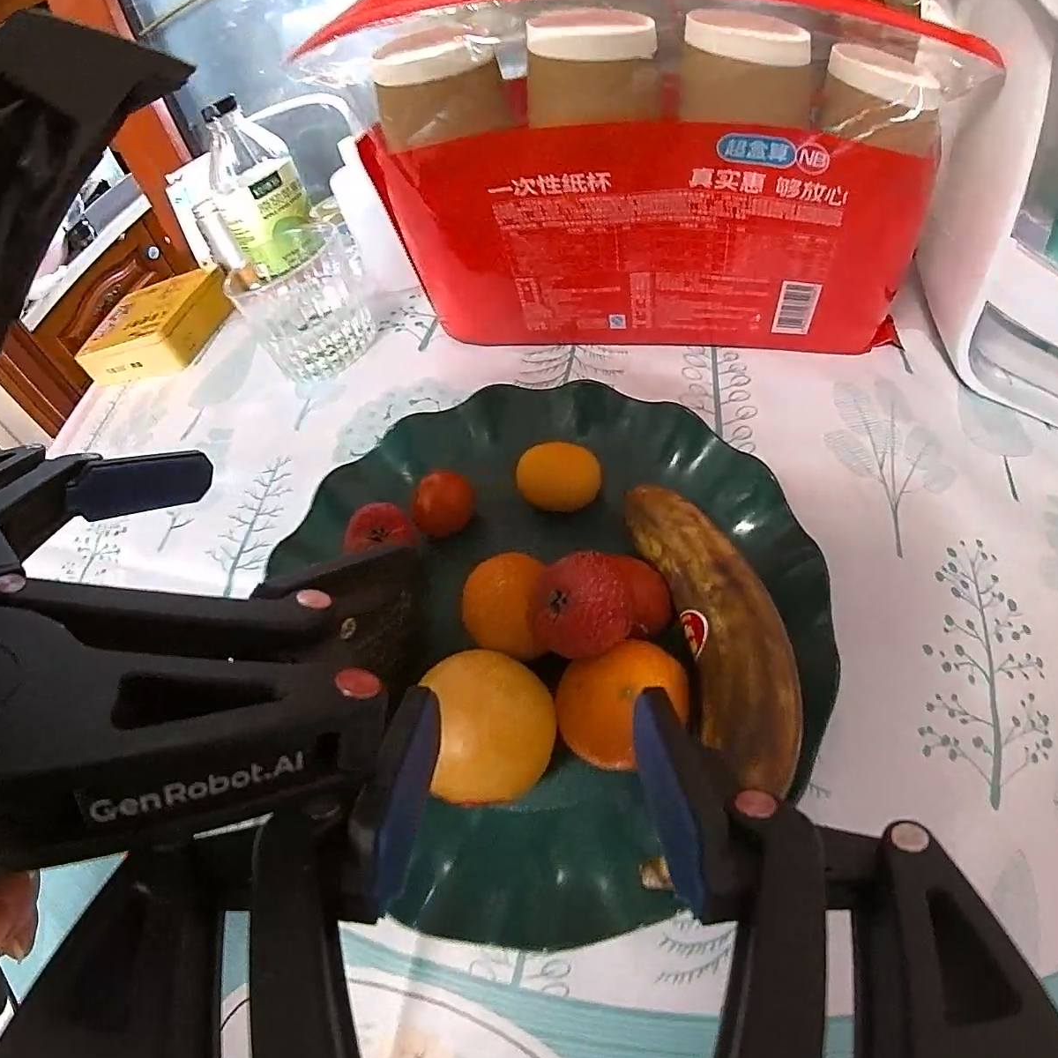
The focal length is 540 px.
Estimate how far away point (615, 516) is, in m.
0.234
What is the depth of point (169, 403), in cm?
36.3
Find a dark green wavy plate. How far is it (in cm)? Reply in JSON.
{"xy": [540, 870], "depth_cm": 17.0}
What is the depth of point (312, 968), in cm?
4.4
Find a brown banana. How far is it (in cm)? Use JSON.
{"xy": [751, 695], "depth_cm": 15.4}
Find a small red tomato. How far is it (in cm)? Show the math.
Pixel: (443, 508)
Endpoints: (443, 471), (443, 536)
Apparent size = 536 - 471 = 65 px
Real size ≈ 2.9 cm
Distance = focal length × real size / apparent size = 540 × 2.9 / 65 = 24.1 cm
